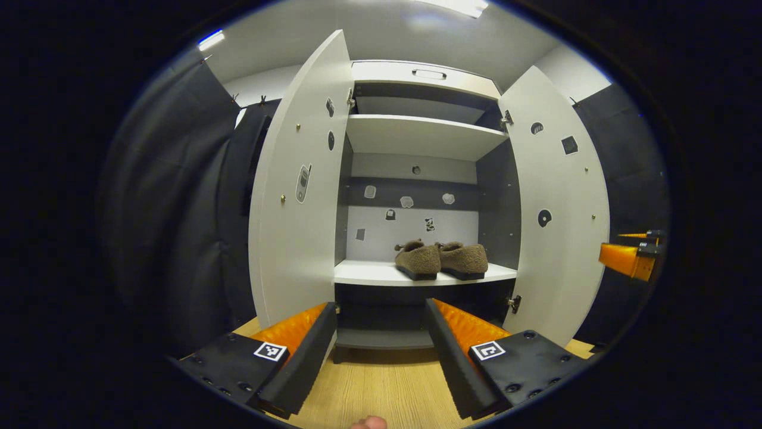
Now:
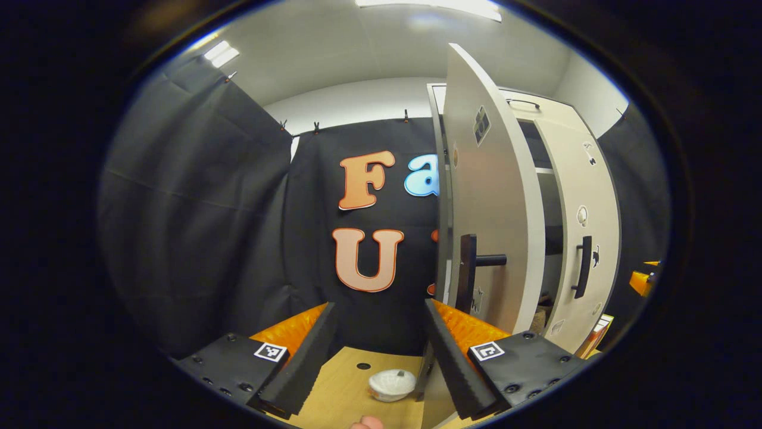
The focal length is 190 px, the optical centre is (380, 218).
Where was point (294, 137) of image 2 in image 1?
[242, 108]
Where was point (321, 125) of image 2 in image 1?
[267, 98]
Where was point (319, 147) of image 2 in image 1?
[261, 117]
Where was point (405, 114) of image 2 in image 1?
hidden
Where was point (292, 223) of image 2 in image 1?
[226, 182]
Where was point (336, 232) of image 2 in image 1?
hidden
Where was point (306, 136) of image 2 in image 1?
[252, 108]
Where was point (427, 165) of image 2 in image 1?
hidden
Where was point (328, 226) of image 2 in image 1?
hidden
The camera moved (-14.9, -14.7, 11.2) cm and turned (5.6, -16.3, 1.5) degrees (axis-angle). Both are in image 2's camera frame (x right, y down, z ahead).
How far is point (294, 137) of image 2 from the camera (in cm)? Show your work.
Same point in image 1: (242, 108)
Lens distortion: too large to triangulate
Depth: about 119.0 cm
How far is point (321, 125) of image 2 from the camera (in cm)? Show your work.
Same point in image 1: (267, 98)
Lens distortion: too large to triangulate
Depth: about 125.8 cm
